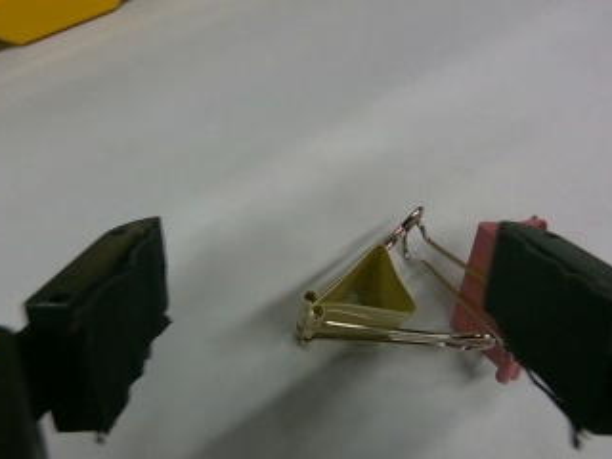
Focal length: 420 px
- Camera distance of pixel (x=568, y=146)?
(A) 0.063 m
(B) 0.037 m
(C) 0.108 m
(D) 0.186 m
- D
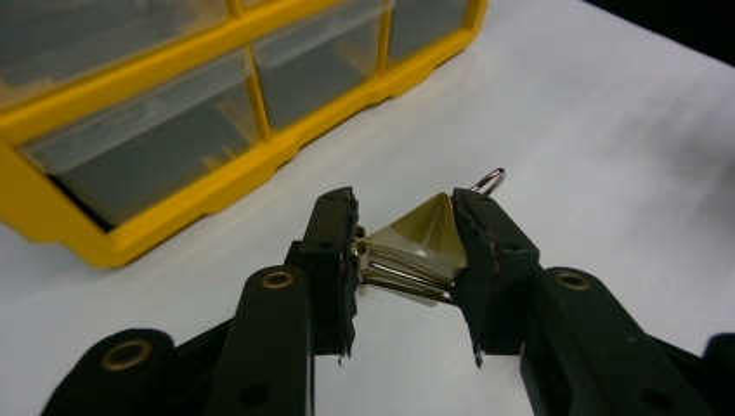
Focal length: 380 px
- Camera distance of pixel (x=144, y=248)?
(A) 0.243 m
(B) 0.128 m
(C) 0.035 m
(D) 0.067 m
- A
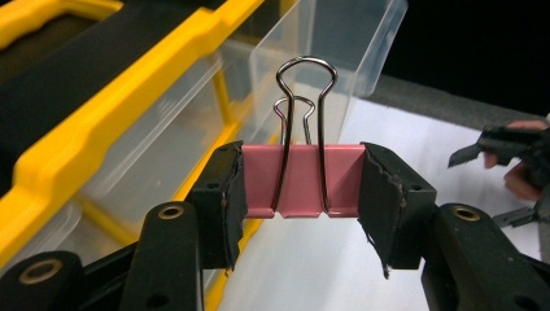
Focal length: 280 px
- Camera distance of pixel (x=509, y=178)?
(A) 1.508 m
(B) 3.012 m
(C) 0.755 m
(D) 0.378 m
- D
